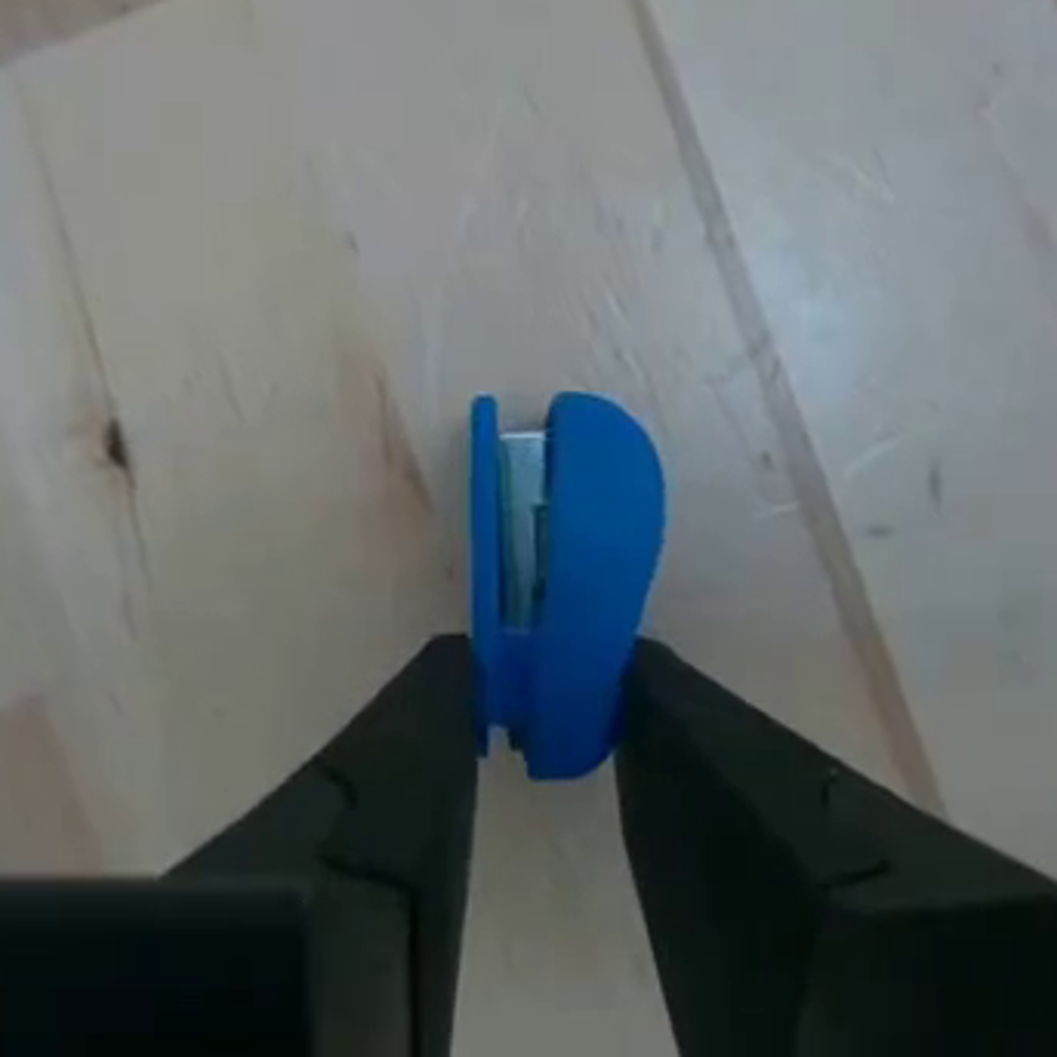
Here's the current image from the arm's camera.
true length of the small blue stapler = 3.9 centimetres
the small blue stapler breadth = 1.8 centimetres
